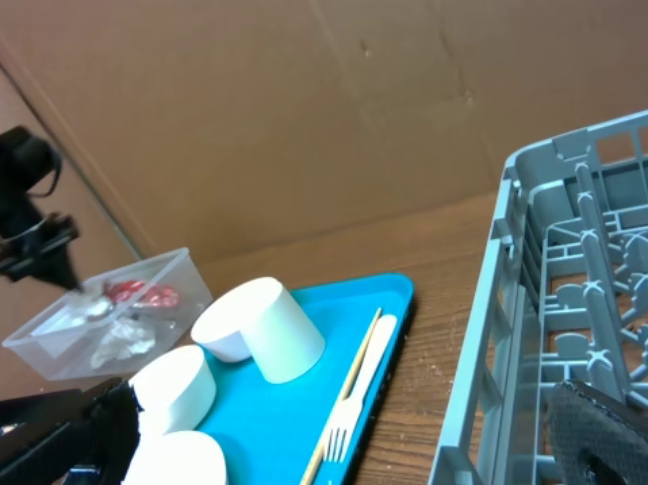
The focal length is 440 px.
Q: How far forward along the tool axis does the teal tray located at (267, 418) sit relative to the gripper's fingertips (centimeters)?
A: 23
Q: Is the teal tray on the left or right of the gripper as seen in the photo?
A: left
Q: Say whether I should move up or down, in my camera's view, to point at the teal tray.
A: down
